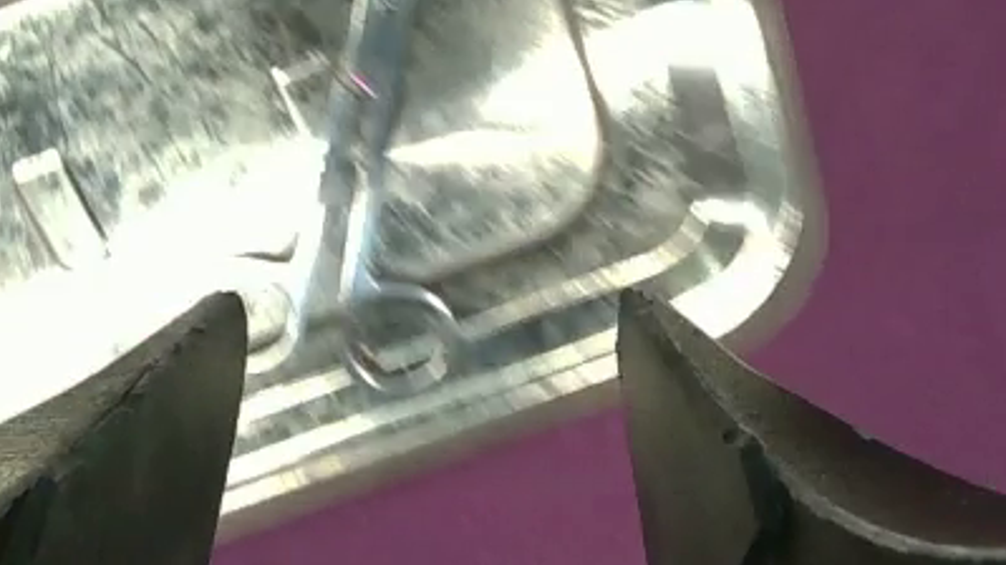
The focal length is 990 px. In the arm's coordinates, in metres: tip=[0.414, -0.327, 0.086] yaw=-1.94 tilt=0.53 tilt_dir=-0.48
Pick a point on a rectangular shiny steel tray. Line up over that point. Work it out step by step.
Rectangular shiny steel tray: at (3, 41)
Spot straight below the gripper: (425, 156)
Offset right in the image: about -0.084 m
Offset up in the image: about 0.026 m
Image right, in the arm's axes = (cos(yaw), sin(yaw)) = (cos(-1.94), sin(-1.94)) = (-0.361, -0.933)
Image up, in the arm's axes = (-sin(yaw), cos(yaw)) = (0.933, -0.361)
Move = offset right * image right + offset up * image up = -0.084 * (-0.361, -0.933) + 0.026 * (0.933, -0.361) = (0.055, 0.069) m
Target = tip + move = (0.414, -0.327) + (0.055, 0.069) = (0.469, -0.258) m
Length of the move = sqrt(0.055^2 + 0.069^2) = 0.088 m
Lined up before moving (within 0.02 m)? 0.088 >= 0.02, so no
